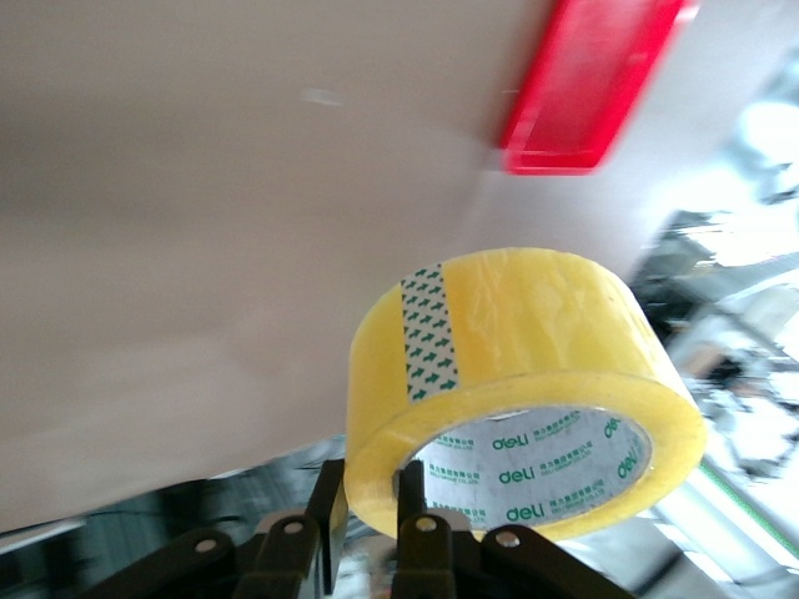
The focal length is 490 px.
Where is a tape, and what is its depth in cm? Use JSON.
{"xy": [512, 368], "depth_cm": 11.4}
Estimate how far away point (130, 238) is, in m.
0.46
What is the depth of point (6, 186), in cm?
37.6
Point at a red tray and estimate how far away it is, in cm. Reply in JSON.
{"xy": [601, 49], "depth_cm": 67.4}
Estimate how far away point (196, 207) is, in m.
0.48
